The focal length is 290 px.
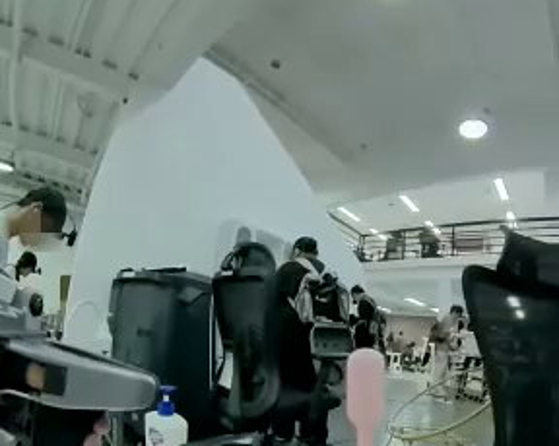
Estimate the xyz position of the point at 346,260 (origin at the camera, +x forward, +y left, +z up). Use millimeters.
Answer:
(4280, -973, -540)

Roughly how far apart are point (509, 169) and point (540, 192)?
932mm

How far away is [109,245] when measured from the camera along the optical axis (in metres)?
1.84

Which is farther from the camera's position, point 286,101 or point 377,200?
point 377,200

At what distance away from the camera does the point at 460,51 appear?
161.63 inches

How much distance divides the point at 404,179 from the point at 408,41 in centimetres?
330.3

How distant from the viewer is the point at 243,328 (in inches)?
49.62

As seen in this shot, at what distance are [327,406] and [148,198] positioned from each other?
186.2 centimetres

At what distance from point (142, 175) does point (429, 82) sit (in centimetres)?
488.9

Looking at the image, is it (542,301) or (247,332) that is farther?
(247,332)

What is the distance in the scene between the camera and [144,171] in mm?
2241

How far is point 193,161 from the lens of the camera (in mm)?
2777

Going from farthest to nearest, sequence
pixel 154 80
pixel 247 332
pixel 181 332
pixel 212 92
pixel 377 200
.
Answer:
pixel 377 200
pixel 212 92
pixel 154 80
pixel 181 332
pixel 247 332

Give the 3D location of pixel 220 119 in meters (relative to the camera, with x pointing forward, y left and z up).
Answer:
(3.207, 0.622, 1.066)

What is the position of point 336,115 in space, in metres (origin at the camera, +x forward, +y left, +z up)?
(6.168, -1.084, 2.259)

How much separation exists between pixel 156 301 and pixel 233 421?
0.76 metres

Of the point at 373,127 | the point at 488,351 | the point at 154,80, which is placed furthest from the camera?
the point at 373,127

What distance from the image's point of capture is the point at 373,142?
21.178ft

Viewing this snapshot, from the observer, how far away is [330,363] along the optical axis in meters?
1.22

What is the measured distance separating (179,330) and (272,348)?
0.63 m

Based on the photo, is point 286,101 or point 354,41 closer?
point 354,41

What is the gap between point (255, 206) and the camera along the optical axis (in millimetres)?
3320

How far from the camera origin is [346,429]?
1.96m
